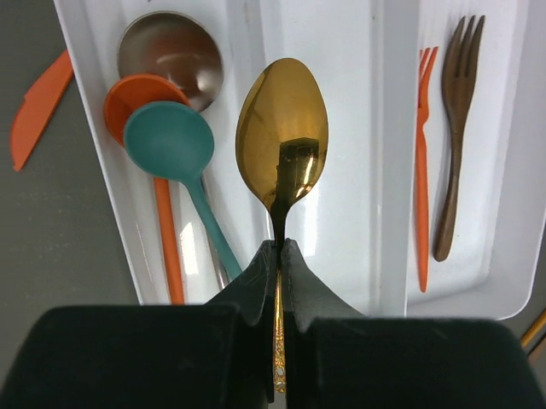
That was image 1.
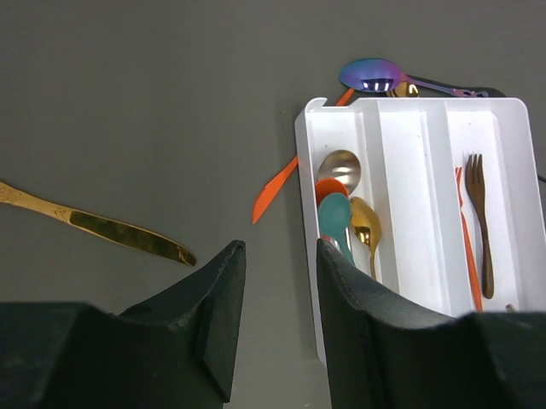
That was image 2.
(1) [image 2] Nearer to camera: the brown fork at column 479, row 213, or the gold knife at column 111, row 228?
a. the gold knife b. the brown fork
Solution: a.
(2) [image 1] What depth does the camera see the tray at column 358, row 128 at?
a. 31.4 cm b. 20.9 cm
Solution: b.
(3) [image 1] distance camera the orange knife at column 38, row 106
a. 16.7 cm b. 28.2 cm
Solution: a.
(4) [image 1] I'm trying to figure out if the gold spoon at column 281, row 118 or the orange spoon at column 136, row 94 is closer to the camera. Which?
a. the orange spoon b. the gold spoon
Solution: b.
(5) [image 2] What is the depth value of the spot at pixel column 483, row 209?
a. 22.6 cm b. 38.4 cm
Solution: b.
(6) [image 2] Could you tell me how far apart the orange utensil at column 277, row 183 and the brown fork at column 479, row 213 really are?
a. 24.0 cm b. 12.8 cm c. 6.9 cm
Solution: a.
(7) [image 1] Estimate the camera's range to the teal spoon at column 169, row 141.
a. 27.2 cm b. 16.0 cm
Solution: b.
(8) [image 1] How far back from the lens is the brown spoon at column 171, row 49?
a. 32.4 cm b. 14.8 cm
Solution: b.
